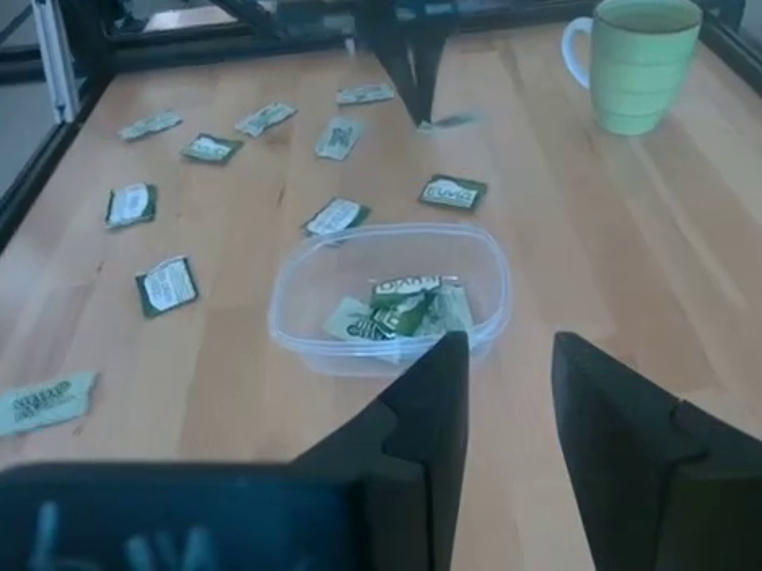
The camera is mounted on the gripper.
- Sliding the whitish-green packet seen at [48, 402] toward the green mug seen at [642, 28]? Push it left or right, as the camera sees it?
- Right.
- Would you disagree or agree with calling it a mistake to say the whitish-green packet seen at [48, 402] is right of the gripper from the camera's view?
- Agree.
